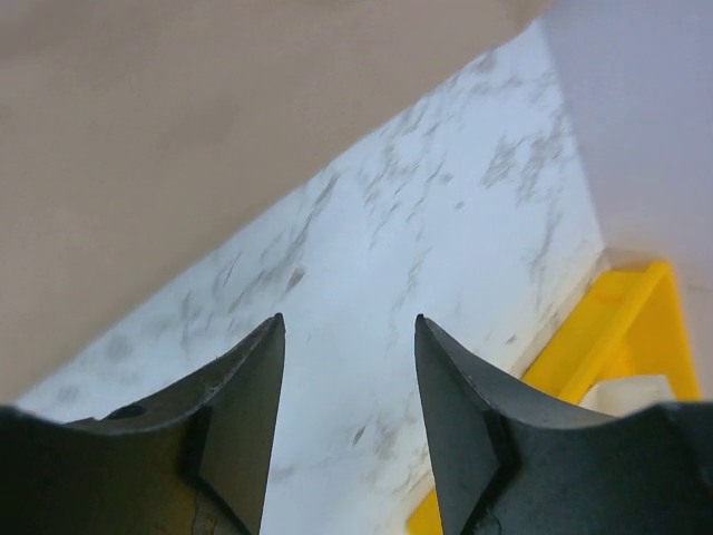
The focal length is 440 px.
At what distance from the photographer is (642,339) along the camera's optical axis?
50.2cm

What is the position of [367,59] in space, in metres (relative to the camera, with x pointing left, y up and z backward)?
(-0.008, 0.138, -0.286)

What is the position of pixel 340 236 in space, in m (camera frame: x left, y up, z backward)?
(0.010, 0.021, -0.292)

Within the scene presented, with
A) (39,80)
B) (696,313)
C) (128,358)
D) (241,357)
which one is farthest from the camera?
(696,313)

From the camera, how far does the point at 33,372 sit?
8.13 inches

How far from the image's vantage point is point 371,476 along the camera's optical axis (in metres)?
0.328

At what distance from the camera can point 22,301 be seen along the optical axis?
201 millimetres

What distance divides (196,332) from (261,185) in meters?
0.093

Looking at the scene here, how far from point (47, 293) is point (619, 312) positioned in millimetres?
448

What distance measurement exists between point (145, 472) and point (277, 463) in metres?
0.255

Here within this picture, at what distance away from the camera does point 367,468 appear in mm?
324

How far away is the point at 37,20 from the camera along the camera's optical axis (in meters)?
0.192

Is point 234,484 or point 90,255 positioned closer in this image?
point 234,484

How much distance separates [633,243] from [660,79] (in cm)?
17.3

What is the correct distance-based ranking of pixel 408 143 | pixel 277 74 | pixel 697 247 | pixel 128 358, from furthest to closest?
pixel 697 247
pixel 408 143
pixel 277 74
pixel 128 358

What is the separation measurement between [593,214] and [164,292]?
0.428 m

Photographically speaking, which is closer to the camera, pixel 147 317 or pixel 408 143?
pixel 147 317

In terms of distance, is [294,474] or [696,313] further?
[696,313]

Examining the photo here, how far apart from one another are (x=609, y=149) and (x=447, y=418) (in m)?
0.409

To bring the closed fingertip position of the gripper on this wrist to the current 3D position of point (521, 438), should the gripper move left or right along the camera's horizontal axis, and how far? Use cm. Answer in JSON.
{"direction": "right", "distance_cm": 2.4}

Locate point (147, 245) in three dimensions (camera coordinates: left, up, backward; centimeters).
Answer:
(10.9, 1.2, -22.9)

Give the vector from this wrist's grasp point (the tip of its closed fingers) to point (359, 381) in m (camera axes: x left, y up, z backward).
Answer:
(-0.005, -0.061, -0.164)

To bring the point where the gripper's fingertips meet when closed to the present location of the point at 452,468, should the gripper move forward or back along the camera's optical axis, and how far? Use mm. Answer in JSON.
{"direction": "back", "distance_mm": 53}

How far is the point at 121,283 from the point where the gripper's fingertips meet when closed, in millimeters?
140

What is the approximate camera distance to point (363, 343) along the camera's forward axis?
312 mm

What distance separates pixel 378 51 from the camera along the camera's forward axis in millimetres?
290

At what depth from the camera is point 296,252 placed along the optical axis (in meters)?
0.276
